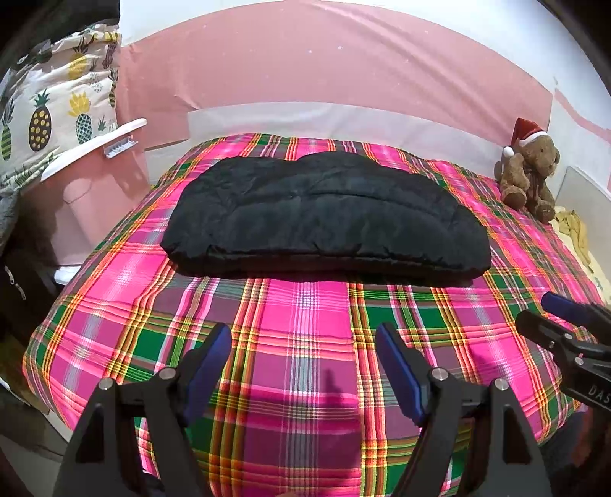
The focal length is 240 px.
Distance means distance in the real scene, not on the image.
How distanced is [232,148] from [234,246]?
1.819 ft

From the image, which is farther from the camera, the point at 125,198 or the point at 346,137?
the point at 346,137

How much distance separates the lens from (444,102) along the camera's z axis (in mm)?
631

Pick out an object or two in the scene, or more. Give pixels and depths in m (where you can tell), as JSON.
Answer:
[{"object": "black quilted jacket", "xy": [325, 213], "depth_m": 0.266}, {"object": "pink cabinet", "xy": [76, 202]}, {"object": "teddy bear", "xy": [528, 172]}]

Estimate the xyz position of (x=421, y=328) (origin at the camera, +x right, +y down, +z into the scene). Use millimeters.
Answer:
(147, 81, 255)

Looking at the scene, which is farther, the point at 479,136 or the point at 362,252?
the point at 479,136

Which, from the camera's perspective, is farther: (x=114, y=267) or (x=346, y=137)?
(x=346, y=137)

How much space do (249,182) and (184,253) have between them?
14.0 centimetres

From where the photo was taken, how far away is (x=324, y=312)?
0.882 ft

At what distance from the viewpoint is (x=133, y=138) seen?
1.510 ft

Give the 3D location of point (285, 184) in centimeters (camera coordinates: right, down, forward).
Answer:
(-2.1, -10.3, 29.8)

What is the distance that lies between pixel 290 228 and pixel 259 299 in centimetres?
9.1

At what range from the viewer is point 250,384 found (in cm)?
19.4

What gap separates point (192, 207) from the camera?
0.943 ft

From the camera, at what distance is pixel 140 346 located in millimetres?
203

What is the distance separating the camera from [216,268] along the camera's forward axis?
279 mm

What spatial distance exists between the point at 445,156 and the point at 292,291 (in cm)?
92.9

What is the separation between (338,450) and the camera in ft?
0.502
